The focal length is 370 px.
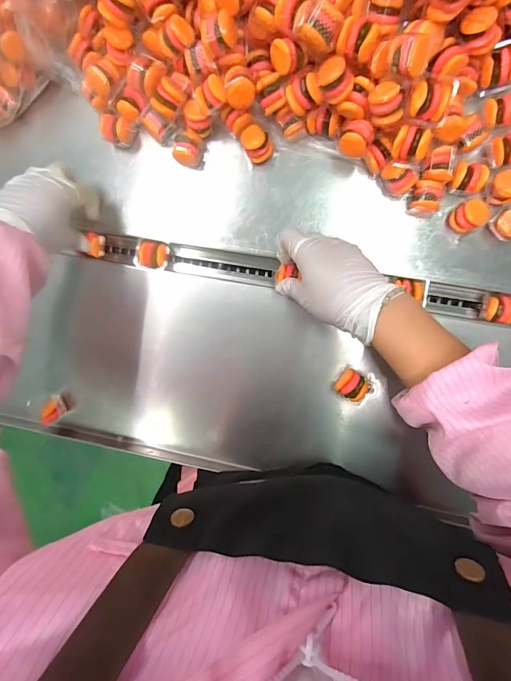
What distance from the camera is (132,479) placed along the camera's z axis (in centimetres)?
120.0

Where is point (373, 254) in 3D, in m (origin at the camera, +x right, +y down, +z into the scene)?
(0.140, -0.102, 0.440)

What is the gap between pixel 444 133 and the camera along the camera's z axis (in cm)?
35.7

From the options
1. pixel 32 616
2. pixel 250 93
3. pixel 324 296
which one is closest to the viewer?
pixel 32 616

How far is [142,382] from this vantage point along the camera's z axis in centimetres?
47.2

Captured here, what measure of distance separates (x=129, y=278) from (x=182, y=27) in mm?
263

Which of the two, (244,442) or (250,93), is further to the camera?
(244,442)

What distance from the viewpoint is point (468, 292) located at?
0.437 metres

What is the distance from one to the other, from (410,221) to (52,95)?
1.524 ft

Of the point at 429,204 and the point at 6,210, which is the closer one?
the point at 6,210

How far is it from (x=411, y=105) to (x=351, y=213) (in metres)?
0.117

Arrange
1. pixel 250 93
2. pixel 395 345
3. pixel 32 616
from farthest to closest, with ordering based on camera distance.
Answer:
pixel 250 93 → pixel 395 345 → pixel 32 616

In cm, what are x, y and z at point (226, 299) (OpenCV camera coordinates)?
(-3.6, -5.2, 47.1)

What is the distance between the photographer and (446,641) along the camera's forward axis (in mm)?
191

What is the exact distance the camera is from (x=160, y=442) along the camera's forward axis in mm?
476

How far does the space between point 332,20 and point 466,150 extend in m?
0.185

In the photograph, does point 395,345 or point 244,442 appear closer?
point 395,345

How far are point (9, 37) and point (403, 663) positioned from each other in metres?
0.625

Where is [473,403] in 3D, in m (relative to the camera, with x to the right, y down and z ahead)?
(0.163, 0.047, 0.278)

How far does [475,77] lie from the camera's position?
36.7cm

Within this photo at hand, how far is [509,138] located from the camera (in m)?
0.369

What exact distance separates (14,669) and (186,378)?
0.331 metres

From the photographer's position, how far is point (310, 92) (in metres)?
0.353
